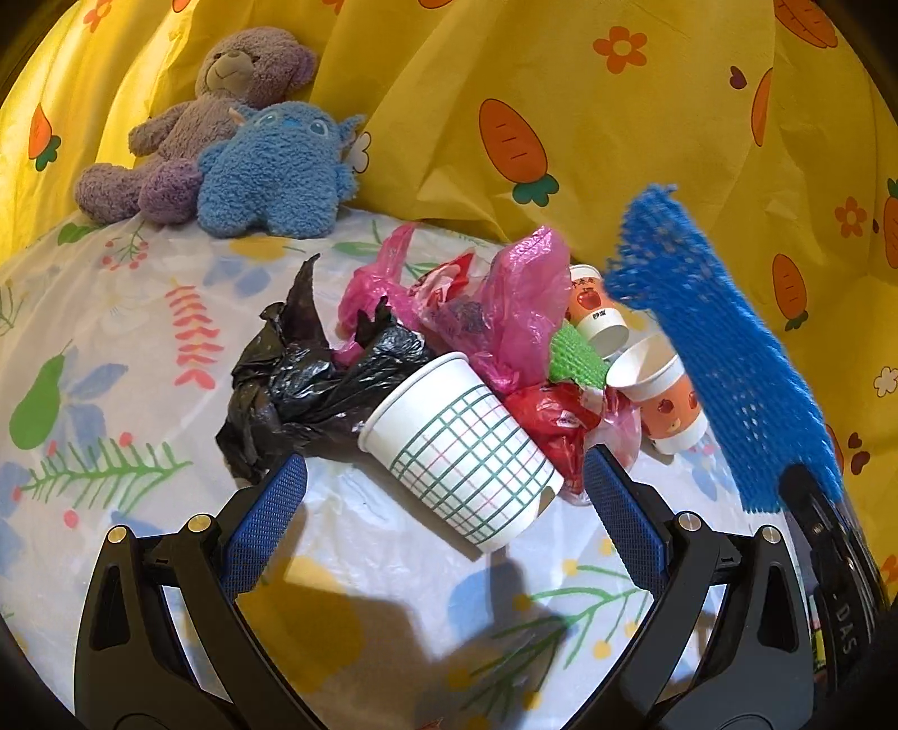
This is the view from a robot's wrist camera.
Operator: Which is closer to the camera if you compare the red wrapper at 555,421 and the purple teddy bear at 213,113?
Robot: The red wrapper
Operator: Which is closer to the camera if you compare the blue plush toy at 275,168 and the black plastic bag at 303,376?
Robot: The black plastic bag
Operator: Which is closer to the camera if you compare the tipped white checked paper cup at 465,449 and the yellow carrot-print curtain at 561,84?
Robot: The tipped white checked paper cup
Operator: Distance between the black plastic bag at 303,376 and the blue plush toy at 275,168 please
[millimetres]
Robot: 281 millimetres
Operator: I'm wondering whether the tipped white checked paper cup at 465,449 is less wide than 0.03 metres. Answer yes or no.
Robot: No
